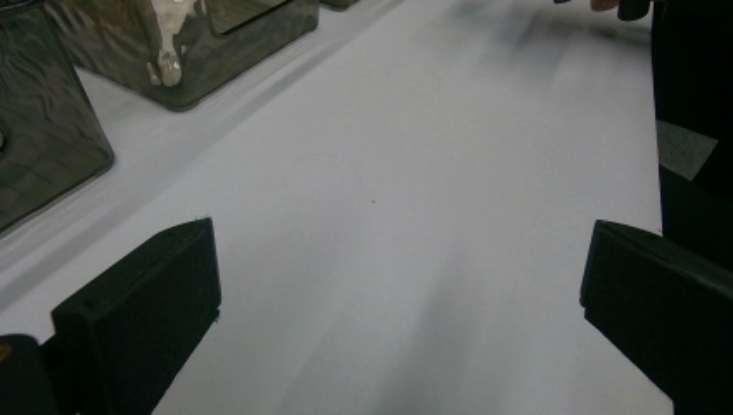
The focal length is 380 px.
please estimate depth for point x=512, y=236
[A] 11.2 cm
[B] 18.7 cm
B

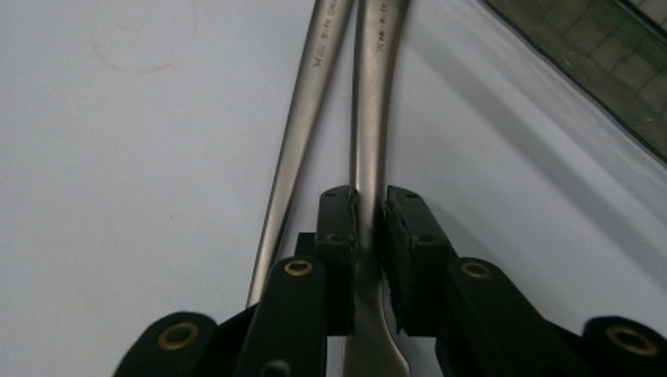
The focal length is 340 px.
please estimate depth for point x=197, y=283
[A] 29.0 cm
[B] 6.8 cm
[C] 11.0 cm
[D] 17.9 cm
C

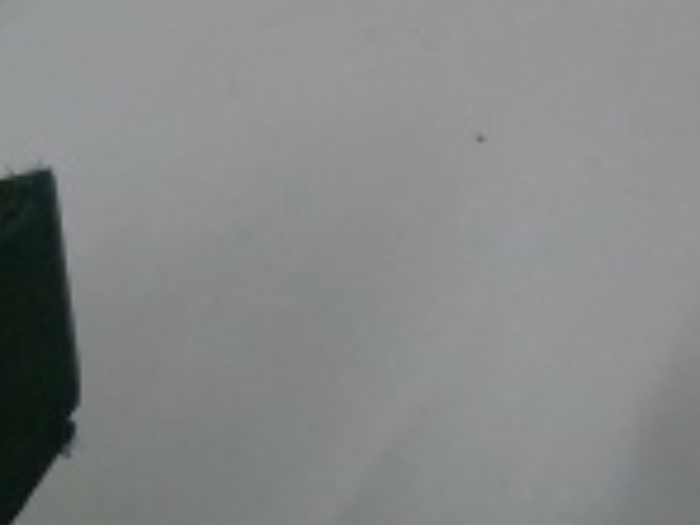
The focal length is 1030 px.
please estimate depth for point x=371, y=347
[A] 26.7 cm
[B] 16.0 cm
B

